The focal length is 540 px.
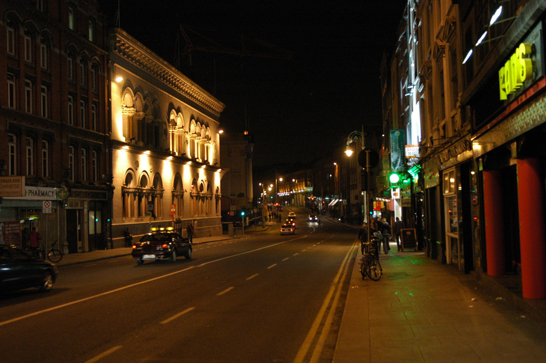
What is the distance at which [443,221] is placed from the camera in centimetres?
2083

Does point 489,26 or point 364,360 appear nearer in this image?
point 364,360

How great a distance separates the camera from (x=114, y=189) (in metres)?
39.8

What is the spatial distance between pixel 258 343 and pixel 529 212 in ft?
18.8

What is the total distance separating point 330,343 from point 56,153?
28.2 metres

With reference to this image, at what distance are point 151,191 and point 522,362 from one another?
42096 mm

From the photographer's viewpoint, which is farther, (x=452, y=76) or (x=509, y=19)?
(x=452, y=76)

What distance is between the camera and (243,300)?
13.4 meters

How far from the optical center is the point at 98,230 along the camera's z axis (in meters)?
38.4

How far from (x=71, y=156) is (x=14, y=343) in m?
28.1

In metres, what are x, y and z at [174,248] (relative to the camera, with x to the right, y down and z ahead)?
(-4.66, 3.17, 25.69)

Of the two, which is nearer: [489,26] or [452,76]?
[489,26]

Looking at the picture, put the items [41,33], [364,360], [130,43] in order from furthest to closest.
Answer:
[130,43] > [41,33] > [364,360]

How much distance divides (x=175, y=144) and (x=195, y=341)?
46.6 meters

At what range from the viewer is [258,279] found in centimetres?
1812

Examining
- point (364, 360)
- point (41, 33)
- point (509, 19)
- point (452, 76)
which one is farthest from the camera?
point (41, 33)

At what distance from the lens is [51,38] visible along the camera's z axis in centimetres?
3256

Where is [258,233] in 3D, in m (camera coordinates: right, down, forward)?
(-1.95, 6.81, 71.28)

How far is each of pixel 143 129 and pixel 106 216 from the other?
401 inches

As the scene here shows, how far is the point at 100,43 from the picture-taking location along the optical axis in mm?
38994

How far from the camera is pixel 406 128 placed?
34.1 meters

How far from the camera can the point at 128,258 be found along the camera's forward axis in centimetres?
3156

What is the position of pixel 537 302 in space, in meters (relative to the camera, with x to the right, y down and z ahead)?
(4.89, 2.24, 10.01)
